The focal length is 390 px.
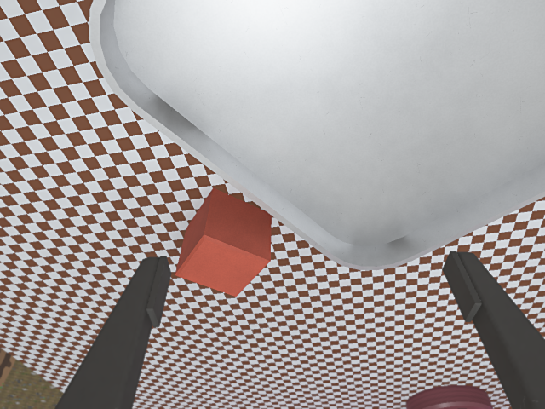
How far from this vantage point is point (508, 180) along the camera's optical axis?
0.22 meters

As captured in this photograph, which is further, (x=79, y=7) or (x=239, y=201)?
(x=239, y=201)

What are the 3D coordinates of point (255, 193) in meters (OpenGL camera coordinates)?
(-0.009, 0.006, -0.207)

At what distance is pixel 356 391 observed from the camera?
0.43 metres

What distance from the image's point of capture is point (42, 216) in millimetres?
248

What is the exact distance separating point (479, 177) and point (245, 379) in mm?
314

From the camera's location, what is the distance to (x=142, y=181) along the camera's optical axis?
227mm

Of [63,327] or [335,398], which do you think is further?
[335,398]

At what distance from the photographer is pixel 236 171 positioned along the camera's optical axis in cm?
20.4

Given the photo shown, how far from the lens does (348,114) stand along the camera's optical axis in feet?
0.63

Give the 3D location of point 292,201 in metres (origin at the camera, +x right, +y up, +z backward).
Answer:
(0.012, 0.002, -0.232)

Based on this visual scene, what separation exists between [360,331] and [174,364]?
189mm

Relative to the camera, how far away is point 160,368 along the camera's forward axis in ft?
1.30

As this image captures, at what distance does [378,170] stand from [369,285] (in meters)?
0.11

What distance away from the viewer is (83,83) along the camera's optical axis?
18.6 cm

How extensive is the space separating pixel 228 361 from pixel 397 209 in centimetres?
24.3

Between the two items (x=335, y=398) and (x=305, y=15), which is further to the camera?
(x=335, y=398)
